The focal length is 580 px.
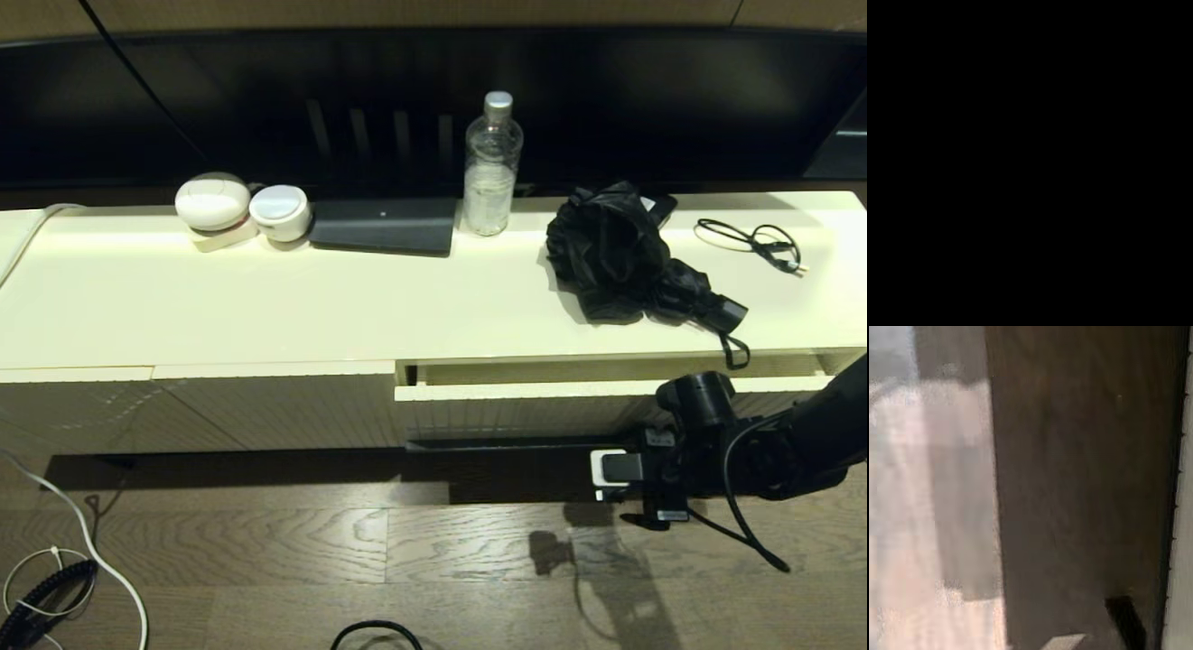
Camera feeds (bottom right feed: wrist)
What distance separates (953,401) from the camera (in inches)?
15.30

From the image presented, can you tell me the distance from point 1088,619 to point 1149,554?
7.7 centimetres

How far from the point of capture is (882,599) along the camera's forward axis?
1.502 ft

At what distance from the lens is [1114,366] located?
396 millimetres

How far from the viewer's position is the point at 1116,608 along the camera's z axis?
502 mm

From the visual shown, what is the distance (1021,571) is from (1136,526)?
96 mm

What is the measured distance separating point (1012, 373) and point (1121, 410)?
8.3 cm

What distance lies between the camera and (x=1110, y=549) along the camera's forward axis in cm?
46.9

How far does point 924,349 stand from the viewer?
14.51 inches

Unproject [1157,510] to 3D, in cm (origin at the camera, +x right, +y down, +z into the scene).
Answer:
(9.6, 1.7, 45.8)

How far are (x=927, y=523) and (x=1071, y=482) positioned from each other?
0.11 meters

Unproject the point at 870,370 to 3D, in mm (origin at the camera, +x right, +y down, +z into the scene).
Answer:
(-104, -75, 369)

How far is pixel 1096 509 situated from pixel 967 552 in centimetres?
10.4

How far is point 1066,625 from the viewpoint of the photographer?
502mm

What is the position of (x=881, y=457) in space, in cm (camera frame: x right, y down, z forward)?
(-10.5, -2.1, 39.9)

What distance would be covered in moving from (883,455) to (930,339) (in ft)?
0.29

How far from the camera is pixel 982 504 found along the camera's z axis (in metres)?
0.43

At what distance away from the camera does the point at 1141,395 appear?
40.9 cm
